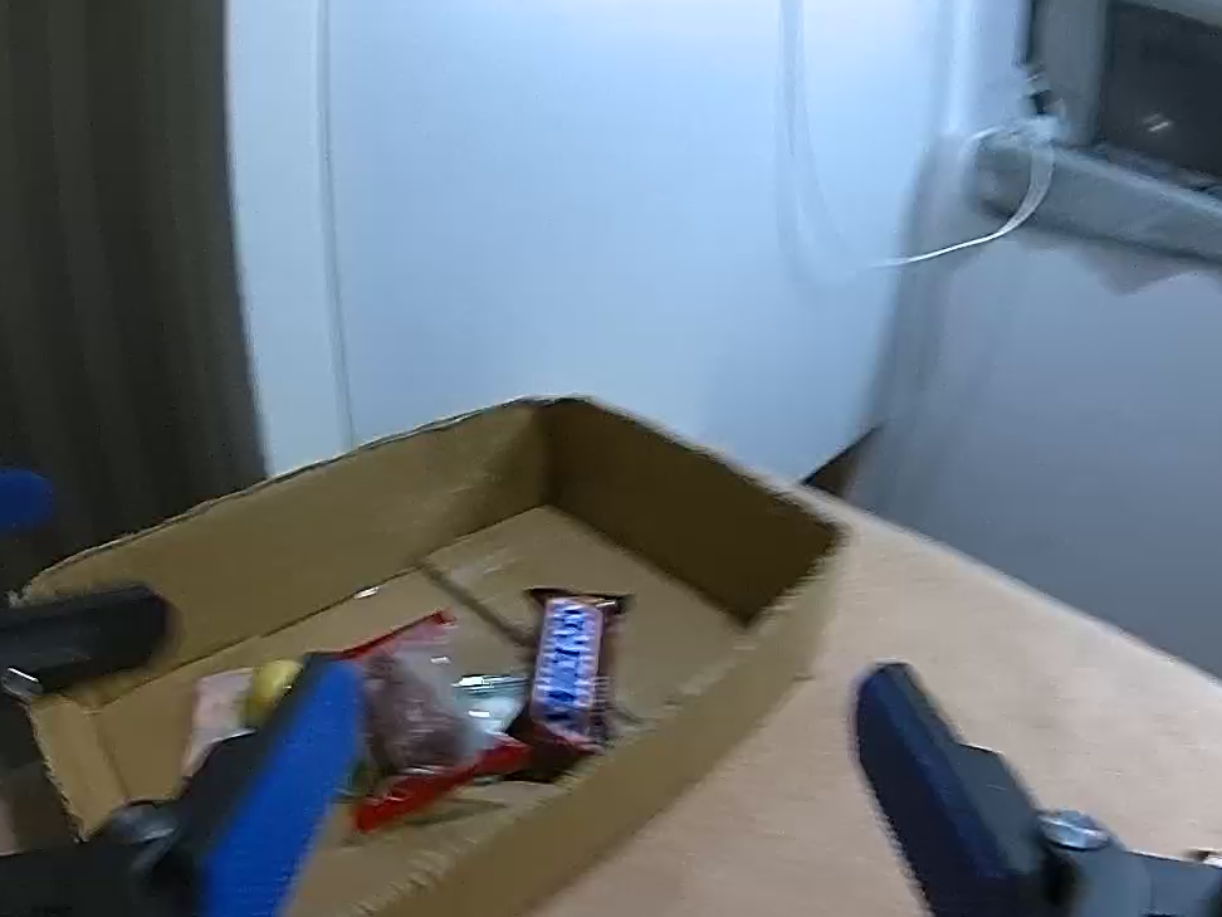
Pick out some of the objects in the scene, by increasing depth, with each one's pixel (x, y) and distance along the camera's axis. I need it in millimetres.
1. clear plastic packet: [426, 739], 217 mm
2. yellow round object: [272, 679], 236 mm

